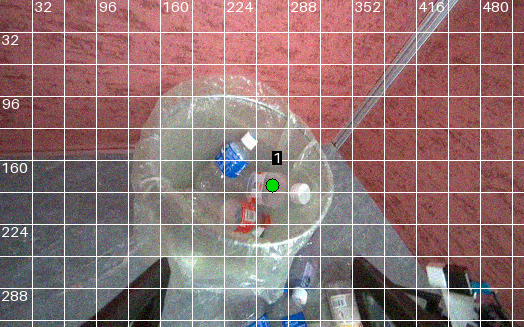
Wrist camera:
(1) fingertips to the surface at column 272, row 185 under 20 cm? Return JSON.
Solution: {"value": false}
